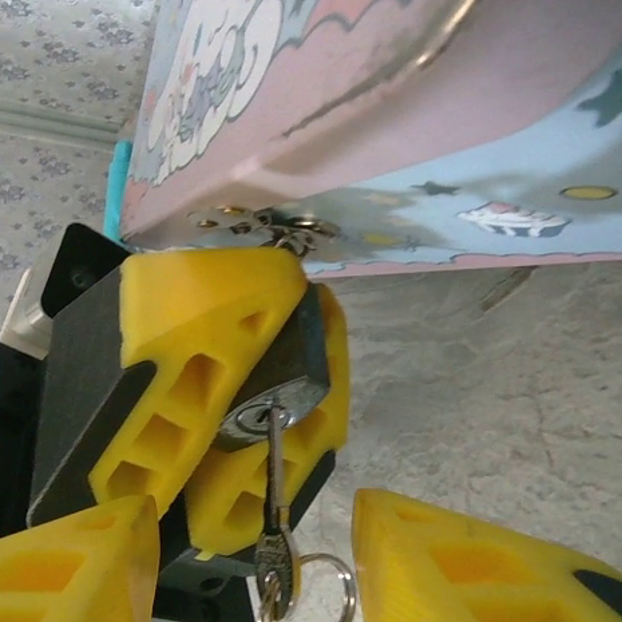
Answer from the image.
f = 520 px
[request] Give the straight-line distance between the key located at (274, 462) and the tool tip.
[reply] 0.015 m
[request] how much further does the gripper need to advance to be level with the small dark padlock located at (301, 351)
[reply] 0.018 m
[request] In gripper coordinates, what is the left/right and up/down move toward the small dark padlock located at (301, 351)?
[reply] right by 0.009 m and up by 0.025 m
